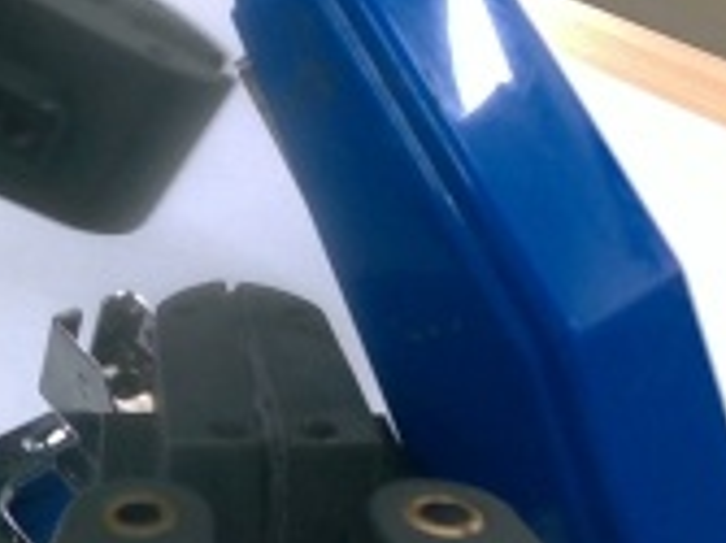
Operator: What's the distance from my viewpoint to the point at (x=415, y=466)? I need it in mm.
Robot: About 82 millimeters
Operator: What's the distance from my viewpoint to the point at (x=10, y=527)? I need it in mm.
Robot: About 126 millimeters
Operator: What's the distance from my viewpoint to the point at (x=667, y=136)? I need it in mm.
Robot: About 296 millimeters
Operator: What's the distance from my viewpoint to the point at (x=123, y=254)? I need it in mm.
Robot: About 205 millimeters
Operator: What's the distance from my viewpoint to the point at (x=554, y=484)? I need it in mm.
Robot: About 73 millimeters
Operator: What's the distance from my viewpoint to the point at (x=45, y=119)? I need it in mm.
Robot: About 100 millimeters
